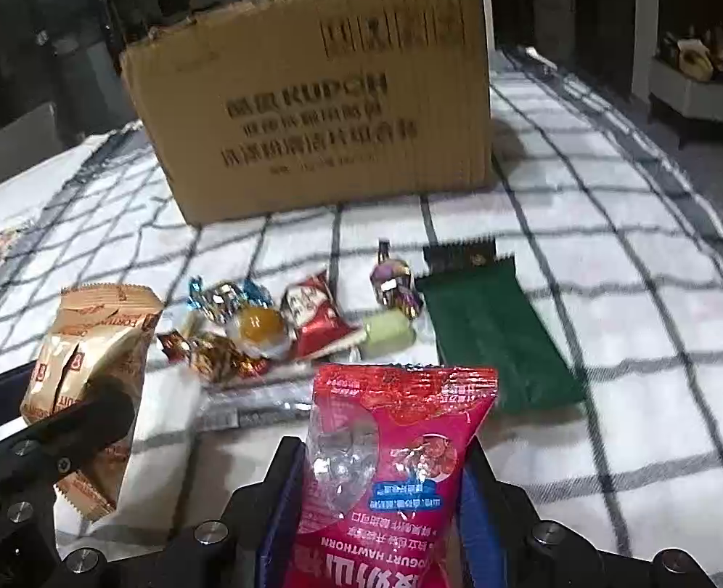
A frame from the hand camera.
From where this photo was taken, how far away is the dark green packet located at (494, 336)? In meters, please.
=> 0.182 m
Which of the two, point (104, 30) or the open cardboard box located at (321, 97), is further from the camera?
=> Point (104, 30)
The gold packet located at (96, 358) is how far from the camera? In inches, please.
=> 5.0 in
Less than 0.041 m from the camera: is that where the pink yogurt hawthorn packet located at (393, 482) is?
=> No
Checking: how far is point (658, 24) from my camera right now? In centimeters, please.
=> 166.3 cm
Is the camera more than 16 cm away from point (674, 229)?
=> Yes
